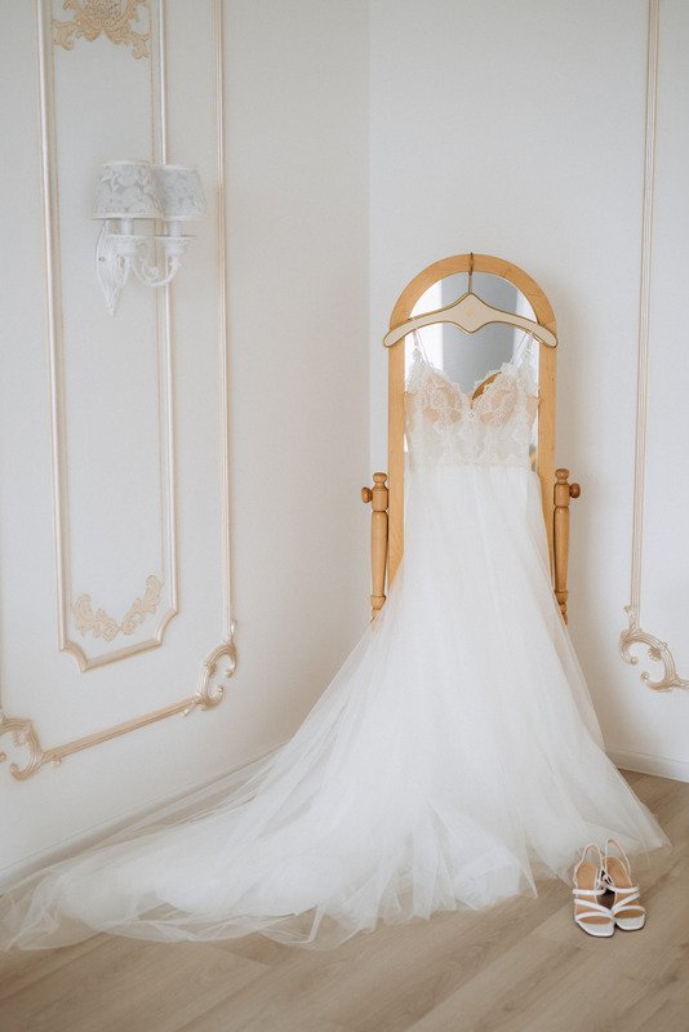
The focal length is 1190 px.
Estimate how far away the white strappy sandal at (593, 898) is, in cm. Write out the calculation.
Opposite edges: (586, 848), (602, 938)
Real span: about 22.7 cm
Apparent span = sqrt((602 - 586)^2 + (938 - 848)^2) = 91 px
Depth = focal length * real span / apparent span = 1190 * 22.7 / 91 = 296.8 cm
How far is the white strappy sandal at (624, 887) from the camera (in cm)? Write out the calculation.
Opposite edges: (611, 842), (634, 931)
Real span: about 23.1 cm
Apparent span = sqrt((634 - 611)^2 + (931 - 842)^2) = 92 px
Depth = focal length * real span / apparent span = 1190 * 23.1 / 92 = 298.8 cm
